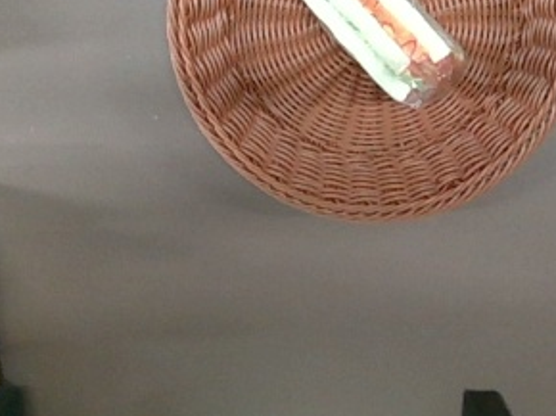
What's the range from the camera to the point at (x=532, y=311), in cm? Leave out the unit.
64.7
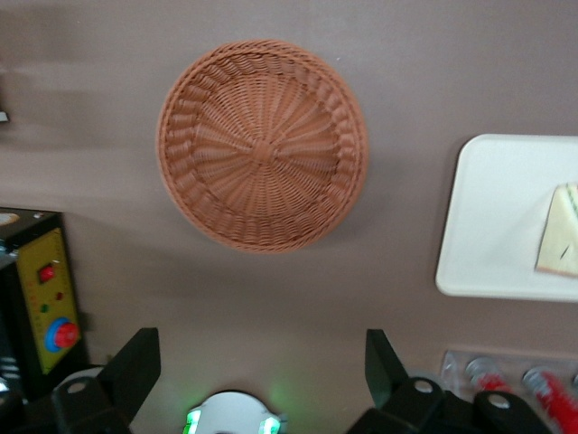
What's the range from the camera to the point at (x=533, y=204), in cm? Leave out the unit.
53.9
